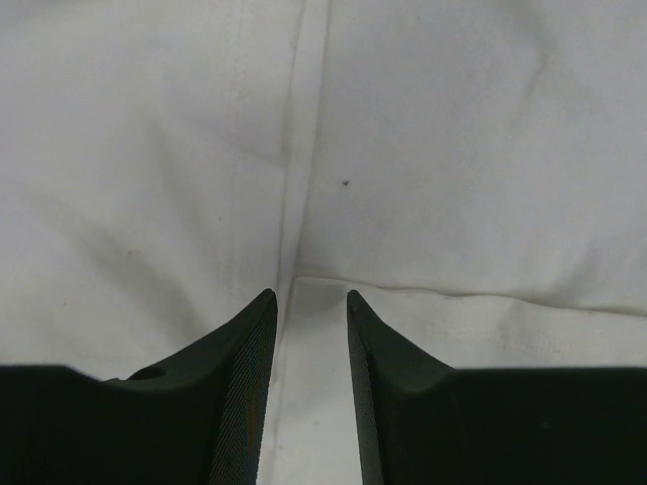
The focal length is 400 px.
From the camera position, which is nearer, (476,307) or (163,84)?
(163,84)

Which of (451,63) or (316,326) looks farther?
(316,326)

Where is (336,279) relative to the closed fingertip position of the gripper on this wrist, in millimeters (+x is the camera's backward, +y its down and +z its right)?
(-14, -6, 10)

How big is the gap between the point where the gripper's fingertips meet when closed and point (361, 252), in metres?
0.03

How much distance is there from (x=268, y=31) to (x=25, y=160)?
10.0 centimetres

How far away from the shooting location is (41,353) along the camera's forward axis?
0.18m

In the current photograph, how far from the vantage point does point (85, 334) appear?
0.18m

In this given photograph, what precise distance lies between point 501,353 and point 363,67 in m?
0.14

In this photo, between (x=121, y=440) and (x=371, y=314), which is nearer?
(x=121, y=440)

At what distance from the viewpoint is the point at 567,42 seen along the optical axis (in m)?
0.12

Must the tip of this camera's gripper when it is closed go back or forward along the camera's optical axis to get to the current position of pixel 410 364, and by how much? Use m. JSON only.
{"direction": "back", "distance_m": 0.071}

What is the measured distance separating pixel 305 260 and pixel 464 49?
0.302ft

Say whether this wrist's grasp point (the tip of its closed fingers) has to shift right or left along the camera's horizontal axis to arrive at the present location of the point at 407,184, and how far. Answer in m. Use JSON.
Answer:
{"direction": "right", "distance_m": 0.036}

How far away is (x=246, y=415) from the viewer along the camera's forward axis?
0.09m

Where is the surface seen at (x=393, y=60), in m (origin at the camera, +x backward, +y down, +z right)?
(-0.124, -0.059, 0.021)

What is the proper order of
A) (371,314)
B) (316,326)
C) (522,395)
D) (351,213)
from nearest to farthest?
(522,395), (371,314), (351,213), (316,326)

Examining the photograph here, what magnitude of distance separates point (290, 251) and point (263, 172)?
0.109 feet

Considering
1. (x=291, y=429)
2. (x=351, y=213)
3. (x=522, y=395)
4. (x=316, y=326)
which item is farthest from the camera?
(x=291, y=429)

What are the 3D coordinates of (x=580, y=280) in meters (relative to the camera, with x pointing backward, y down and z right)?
(-0.161, 0.014, 0.104)

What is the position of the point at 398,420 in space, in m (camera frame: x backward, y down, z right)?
(-0.049, 0.022, 0.009)

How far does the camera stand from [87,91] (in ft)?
0.43

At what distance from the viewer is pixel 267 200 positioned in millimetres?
147

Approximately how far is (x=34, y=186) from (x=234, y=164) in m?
0.08

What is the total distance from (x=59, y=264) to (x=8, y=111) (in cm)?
6.0

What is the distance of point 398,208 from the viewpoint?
14.8cm

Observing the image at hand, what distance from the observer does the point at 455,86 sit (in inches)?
5.01

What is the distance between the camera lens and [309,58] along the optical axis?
124 mm
